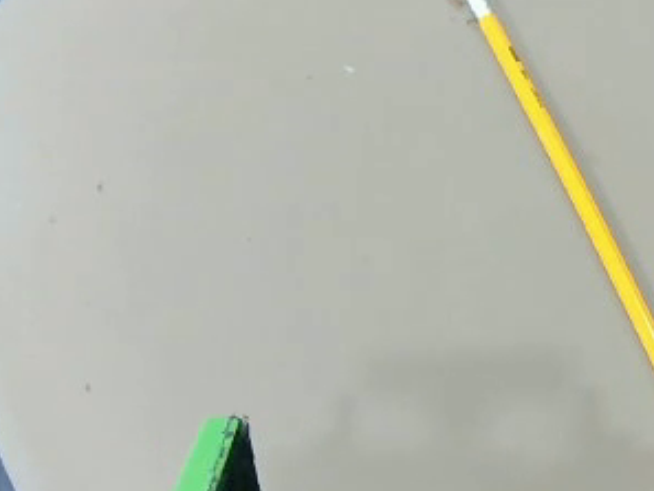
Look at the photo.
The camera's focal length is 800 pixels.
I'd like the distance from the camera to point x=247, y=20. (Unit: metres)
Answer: It's 0.361 metres away.
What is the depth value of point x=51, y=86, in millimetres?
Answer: Its depth is about 402 millimetres.
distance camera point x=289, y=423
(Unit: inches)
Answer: It's about 13.2 inches away.
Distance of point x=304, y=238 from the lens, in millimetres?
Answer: Depth: 340 millimetres.
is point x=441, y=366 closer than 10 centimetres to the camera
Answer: No.
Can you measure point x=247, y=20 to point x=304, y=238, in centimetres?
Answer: It's about 10.7 centimetres.
